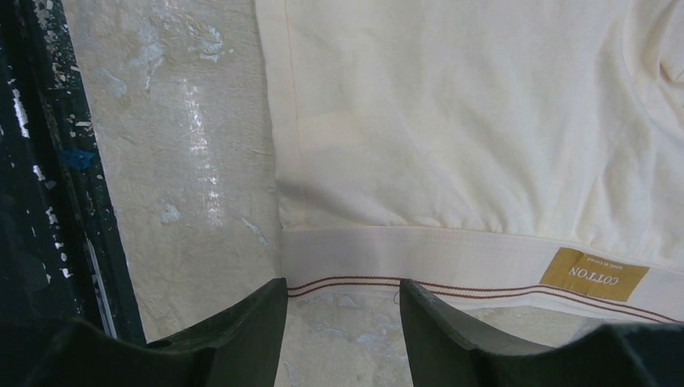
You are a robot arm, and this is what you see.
[INFO] the spot at [184, 270] observed depth: 16.8 centimetres
[INFO] camera-to-spot at [199, 76] distance: 14.3 centimetres
[INFO] sensor-to-spot at [72, 181] distance: 15.1 centimetres
[INFO] viewer distance to the spot at [519, 31]: 15.1 centimetres
[INFO] true distance the spot at [381, 285] to the spot at [72, 181]: 15.0 centimetres
